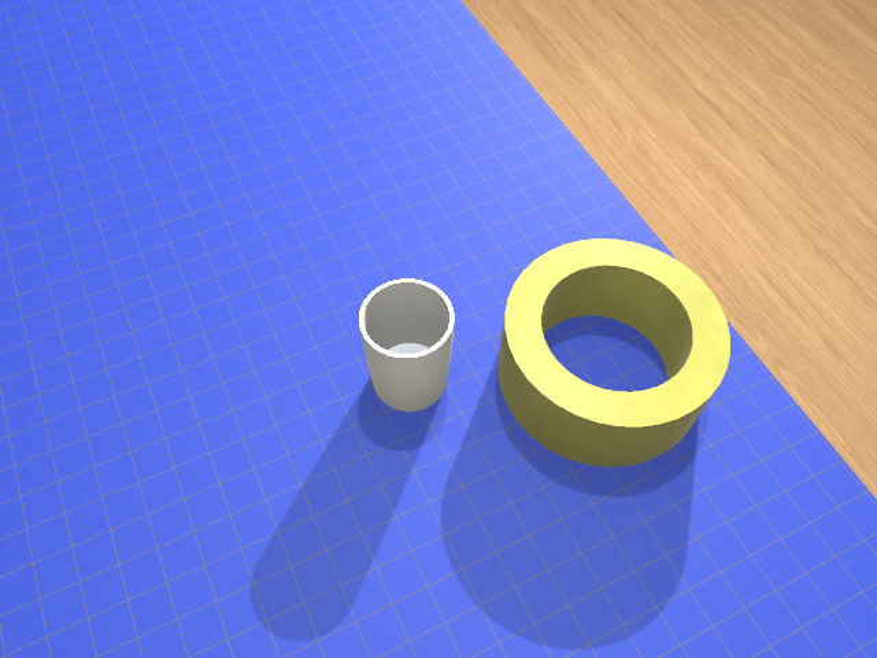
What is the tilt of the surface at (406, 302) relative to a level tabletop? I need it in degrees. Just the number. 89
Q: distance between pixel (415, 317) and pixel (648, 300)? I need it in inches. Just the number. 5.0
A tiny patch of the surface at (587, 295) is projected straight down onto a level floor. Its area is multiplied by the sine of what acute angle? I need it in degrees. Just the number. 0
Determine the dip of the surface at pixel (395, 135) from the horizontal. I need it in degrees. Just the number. 0
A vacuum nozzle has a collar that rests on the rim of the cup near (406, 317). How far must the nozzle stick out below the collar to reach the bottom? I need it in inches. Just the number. 2.1
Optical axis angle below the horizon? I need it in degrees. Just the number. 57
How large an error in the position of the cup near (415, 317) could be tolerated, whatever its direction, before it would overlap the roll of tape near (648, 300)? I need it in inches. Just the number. 1.0
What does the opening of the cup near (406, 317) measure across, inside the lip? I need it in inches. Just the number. 1.6
